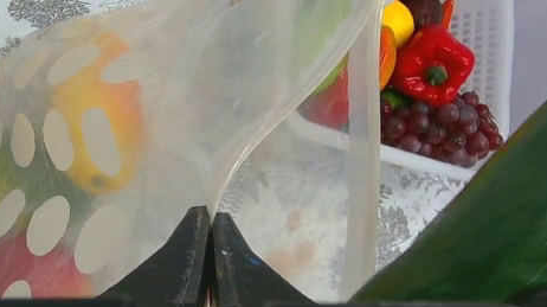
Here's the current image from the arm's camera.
[INFO] grip width for the red pepper @ x=435, y=63: 7 cm
